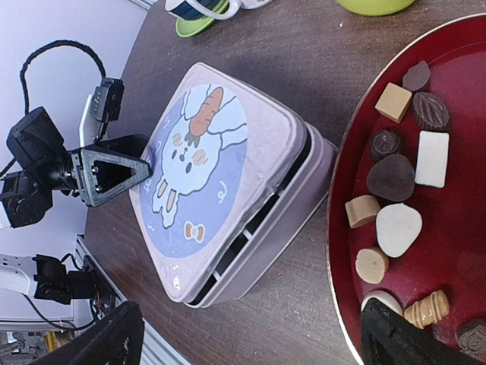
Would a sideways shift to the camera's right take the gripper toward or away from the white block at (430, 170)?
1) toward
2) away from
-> 1
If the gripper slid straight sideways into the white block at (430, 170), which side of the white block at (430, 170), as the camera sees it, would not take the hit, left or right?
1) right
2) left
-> 1
